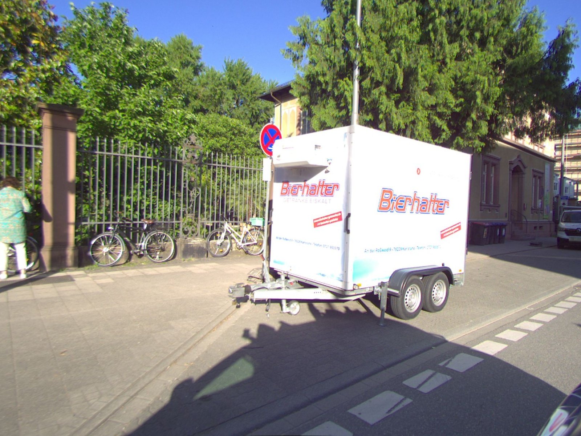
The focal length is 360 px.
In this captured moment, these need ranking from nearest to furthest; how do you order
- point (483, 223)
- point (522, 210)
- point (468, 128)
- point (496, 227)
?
point (468, 128)
point (483, 223)
point (496, 227)
point (522, 210)

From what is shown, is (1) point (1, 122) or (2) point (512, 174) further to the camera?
(2) point (512, 174)

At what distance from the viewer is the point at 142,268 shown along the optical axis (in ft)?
24.1

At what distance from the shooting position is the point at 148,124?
854cm

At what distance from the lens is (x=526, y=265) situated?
35.6ft

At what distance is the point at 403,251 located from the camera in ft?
17.3

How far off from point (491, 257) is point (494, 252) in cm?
133

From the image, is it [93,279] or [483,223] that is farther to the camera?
[483,223]

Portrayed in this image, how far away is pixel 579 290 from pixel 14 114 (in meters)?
13.5

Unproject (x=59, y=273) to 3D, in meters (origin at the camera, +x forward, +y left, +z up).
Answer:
(6.68, 4.26, -0.98)

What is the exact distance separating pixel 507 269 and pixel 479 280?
231 cm

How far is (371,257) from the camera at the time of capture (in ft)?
15.9

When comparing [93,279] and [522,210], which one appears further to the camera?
[522,210]

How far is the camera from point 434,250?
5.78 m

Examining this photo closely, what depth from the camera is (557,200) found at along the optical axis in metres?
30.1

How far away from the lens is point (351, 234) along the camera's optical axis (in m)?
4.63

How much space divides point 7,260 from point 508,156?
23797 mm

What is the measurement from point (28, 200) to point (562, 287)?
10.9m

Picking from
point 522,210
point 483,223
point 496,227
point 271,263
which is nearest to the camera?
point 271,263

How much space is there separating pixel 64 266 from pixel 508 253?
1453cm

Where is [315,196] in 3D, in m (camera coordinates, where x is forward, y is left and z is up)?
(5.16, -0.36, 0.30)

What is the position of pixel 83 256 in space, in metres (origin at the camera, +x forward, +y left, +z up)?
(7.52, 4.29, -0.77)

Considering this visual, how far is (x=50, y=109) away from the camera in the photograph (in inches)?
273
